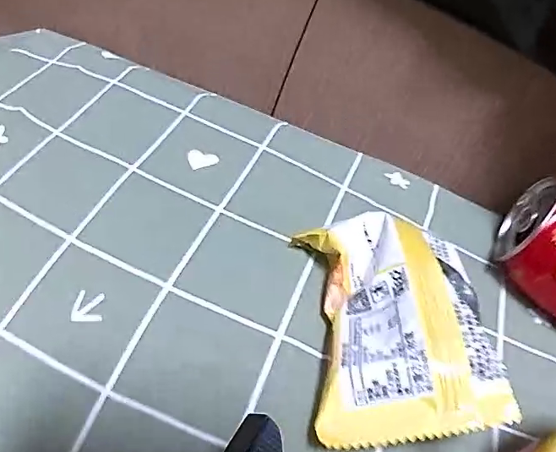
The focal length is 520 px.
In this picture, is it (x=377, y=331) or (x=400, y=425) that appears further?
(x=377, y=331)

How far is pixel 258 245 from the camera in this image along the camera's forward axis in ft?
0.73

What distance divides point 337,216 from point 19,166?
0.15 m

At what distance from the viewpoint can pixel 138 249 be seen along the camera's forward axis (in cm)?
20.3

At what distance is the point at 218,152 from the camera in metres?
0.26

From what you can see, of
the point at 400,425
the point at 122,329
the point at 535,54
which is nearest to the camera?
the point at 400,425

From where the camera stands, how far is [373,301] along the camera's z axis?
0.19 meters

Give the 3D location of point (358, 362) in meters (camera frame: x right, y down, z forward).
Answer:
(0.026, 0.046, 0.169)

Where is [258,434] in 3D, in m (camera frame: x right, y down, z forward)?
(-0.006, 0.042, 0.101)

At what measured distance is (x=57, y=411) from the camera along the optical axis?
0.485ft

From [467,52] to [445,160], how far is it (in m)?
0.07

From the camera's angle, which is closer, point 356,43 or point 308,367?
point 308,367

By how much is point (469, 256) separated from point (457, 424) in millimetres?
124

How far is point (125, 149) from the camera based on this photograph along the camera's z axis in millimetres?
242

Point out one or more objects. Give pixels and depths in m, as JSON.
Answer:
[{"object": "sage-green cloth", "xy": [27, 255], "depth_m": 0.186}, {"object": "worktop", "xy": [170, 334], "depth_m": 0.180}]

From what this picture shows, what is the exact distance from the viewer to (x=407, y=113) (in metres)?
0.28

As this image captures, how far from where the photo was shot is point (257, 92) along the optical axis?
29.7cm

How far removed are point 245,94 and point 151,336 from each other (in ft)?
0.55
